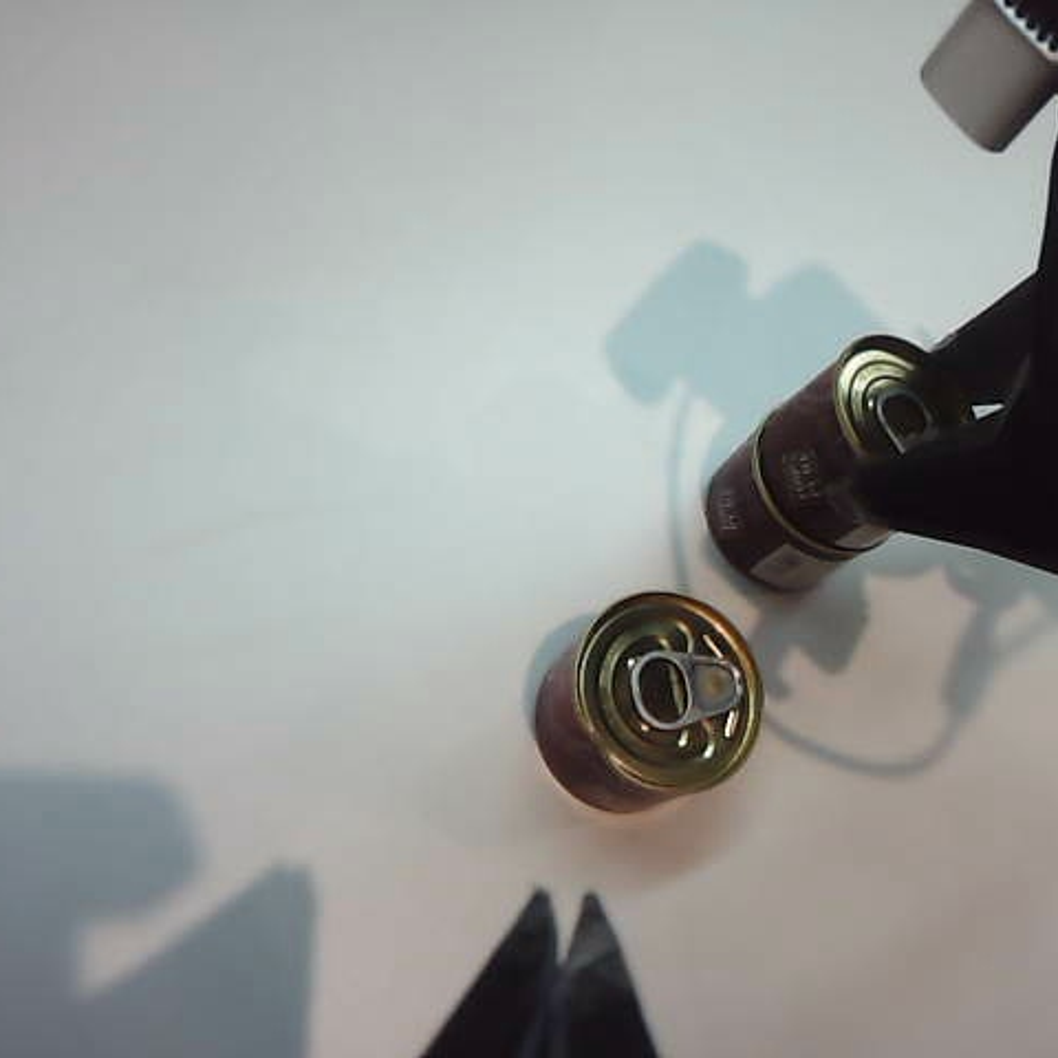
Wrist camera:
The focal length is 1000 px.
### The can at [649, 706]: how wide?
62 mm

